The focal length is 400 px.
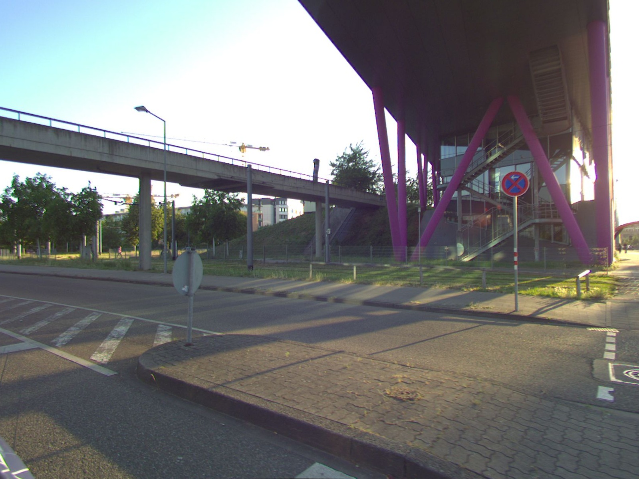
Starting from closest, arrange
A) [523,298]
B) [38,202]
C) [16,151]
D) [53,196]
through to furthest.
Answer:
[523,298] < [16,151] < [38,202] < [53,196]

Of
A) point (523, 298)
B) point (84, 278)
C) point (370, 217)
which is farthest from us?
point (370, 217)

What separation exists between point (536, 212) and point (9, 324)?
31.6 meters

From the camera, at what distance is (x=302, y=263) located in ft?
102

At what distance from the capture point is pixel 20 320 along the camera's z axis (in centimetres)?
786

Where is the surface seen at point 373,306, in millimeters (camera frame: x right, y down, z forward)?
(1456, 1761, 10824)

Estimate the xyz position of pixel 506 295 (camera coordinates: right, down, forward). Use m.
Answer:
(5.37, 1.58, 11.70)

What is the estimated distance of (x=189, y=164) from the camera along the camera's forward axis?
25298mm

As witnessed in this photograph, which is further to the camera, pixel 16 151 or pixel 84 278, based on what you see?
pixel 84 278

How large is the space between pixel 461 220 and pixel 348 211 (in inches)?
697

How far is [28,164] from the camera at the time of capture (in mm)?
20667

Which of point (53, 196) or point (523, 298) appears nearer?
point (523, 298)

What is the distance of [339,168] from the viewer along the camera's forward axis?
5563cm

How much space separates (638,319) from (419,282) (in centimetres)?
822

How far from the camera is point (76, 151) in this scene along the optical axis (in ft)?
64.7

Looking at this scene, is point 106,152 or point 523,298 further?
point 106,152

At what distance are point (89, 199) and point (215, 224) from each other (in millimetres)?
12843

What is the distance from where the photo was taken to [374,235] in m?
40.9

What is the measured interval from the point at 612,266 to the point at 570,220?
4195 mm

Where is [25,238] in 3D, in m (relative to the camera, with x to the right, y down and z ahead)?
(-26.61, -0.05, 35.09)

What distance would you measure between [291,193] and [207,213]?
12.8 meters

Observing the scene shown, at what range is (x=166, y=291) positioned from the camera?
14.0 m

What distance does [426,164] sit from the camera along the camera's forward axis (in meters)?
46.0
